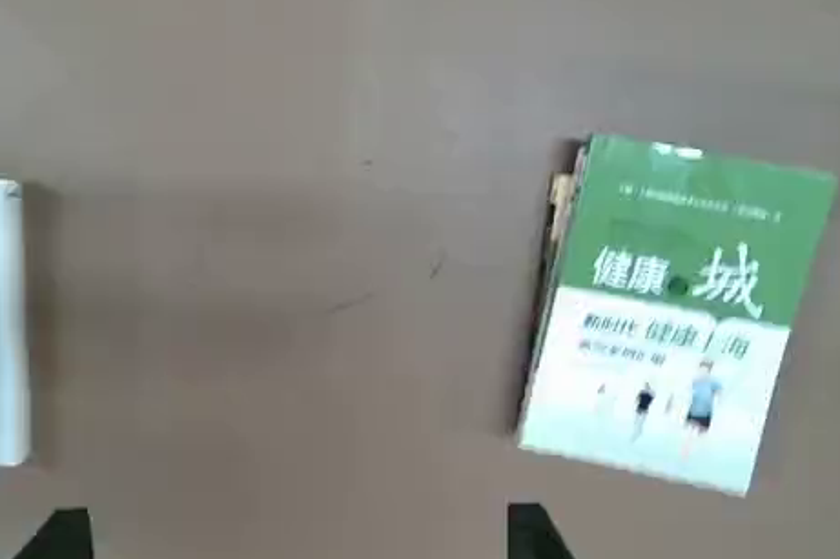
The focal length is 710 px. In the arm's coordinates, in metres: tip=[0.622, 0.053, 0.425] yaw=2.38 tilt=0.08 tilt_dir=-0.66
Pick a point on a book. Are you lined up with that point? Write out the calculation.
Book: pixel (680, 248)
Spot straight below the gripper: (375, 265)
Offset right in the picture ≈ 0.221 m
Offset up in the picture ≈ 0.017 m
Picture right, in the arm's axes = (cos(yaw), sin(yaw)) = (cos(2.38), sin(2.38)) = (-0.724, 0.690)
Picture up, in the arm's axes = (-sin(yaw), cos(yaw)) = (-0.690, -0.724)
Move = offset right × picture right + offset up × picture up = 0.221 × (-0.724, 0.690) + 0.017 × (-0.690, -0.724) = (-0.172, 0.140) m
Target = tip + move = (0.622, 0.053) + (-0.172, 0.140) = (0.450, 0.193) m
Distance to move = √((-0.172)² + 0.140²) = 0.222 m
Lined up (within 0.02 m)? 0.222 ≥ 0.02, so no
